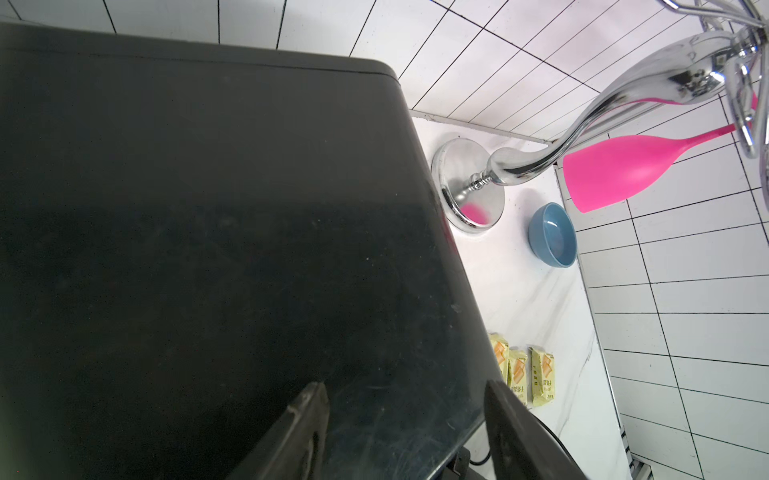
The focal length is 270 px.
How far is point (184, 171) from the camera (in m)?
0.10
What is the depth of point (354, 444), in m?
0.10
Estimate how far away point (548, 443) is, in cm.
6.5
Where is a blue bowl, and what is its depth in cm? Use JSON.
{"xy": [543, 225], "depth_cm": 49.4}
